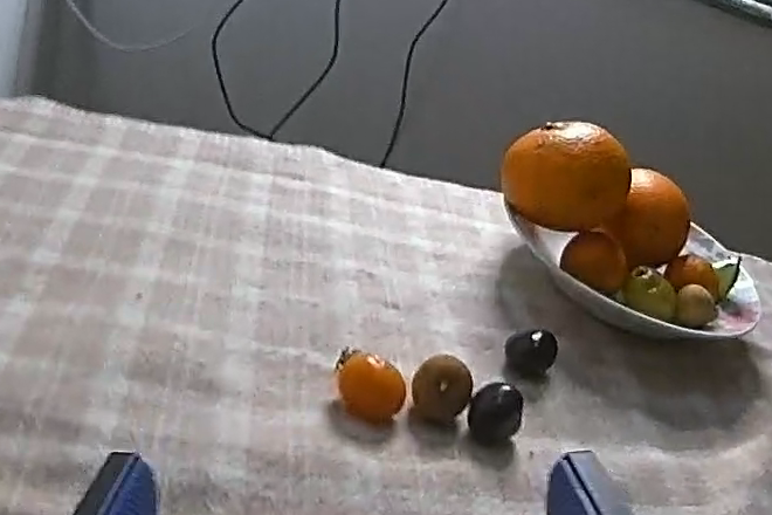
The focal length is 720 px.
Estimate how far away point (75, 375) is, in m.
0.261
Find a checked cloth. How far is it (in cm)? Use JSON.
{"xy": [133, 318], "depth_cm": 29.8}
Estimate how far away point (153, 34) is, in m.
0.685
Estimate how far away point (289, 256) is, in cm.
37.3
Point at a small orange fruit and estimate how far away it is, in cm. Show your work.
Position in the image: (370, 385)
Opposite edges: (334, 375), (405, 403)
Apparent size = √((405 − 334)² + (403 − 375)²) = 76 px
True size ≈ 3.1 cm
Distance = focal length × true size / apparent size = 720 × 3.1 / 76 = 29.4 cm
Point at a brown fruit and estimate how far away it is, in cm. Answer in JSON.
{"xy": [440, 385], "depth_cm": 28.9}
